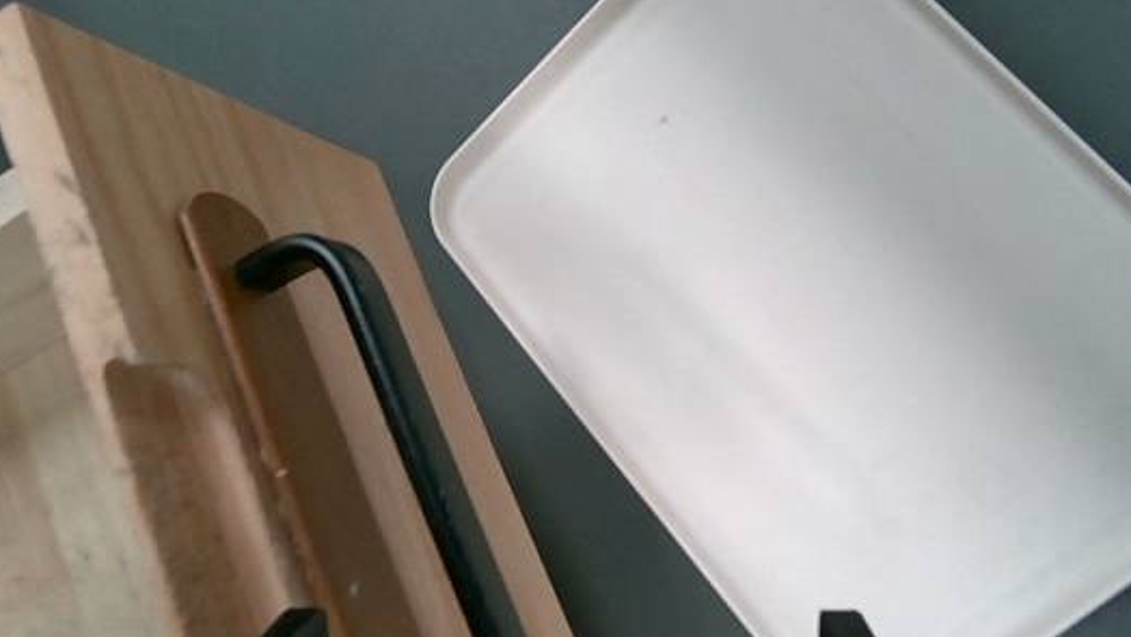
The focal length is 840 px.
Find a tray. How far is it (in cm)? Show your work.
Position in the image: (888, 344)
Endpoints: (557, 49), (1120, 588)
Apparent span = sqrt((1120 - 557)^2 + (588 - 49)^2) = 779 px
True span ≈ 38.6 cm
Depth = focal length * true span / apparent span = 840 * 38.6 / 779 = 41.6 cm
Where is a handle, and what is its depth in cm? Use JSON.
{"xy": [288, 258], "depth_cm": 20.1}
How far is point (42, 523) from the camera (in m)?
0.302
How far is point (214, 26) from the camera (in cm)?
53.7
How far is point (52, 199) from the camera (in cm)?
17.7
